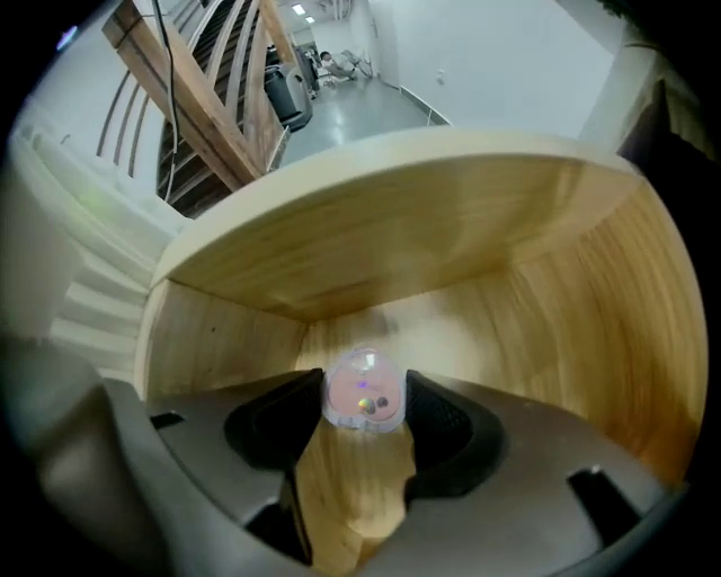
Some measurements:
Roughly how much farther back than the spot at pixel (418, 398) is the spot at pixel (375, 313)? Use a full sentence.
Answer: The depth gap between the spot at pixel (418, 398) and the farther spot at pixel (375, 313) is 44 mm.
need distance the spot at pixel (376, 316) to the spot at pixel (505, 289)
Use a full sentence.
Answer: A string stretched from the spot at pixel (376, 316) to the spot at pixel (505, 289) would measure 96 mm.
What is the direct line distance between the spot at pixel (507, 271) and the spot at pixel (370, 316)? Use a full sentence.
Answer: The distance from the spot at pixel (507, 271) to the spot at pixel (370, 316) is 109 mm.
Work out how far the spot at pixel (395, 347) is from the spot at pixel (418, 398). Use a full sentence.
Answer: The spot at pixel (418, 398) lies at a distance from the spot at pixel (395, 347) of about 38 mm.
